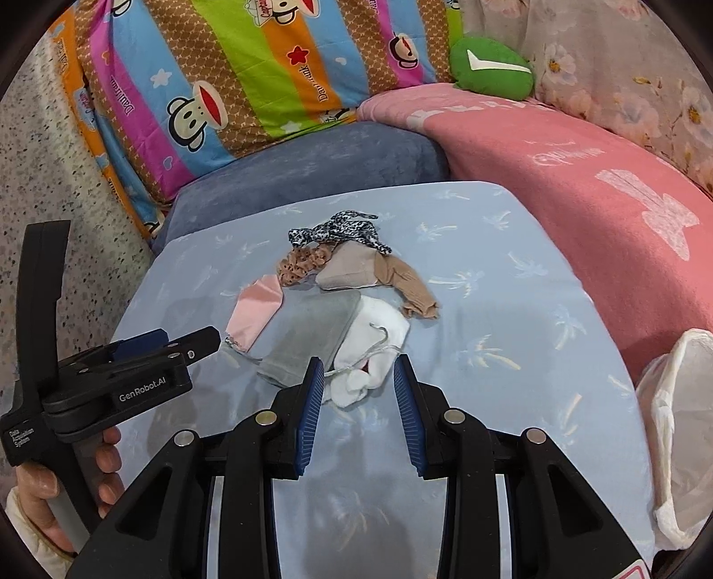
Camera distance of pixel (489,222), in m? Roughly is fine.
0.32 metres.

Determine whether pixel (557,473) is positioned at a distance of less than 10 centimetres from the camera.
Yes.

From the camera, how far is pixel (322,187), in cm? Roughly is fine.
Its depth is about 57 centimetres.

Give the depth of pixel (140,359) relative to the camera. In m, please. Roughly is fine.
Its depth is about 0.10 metres.

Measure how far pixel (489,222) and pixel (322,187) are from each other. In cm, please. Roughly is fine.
My estimate is 38 centimetres.

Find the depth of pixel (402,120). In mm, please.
Depth: 663 millimetres.

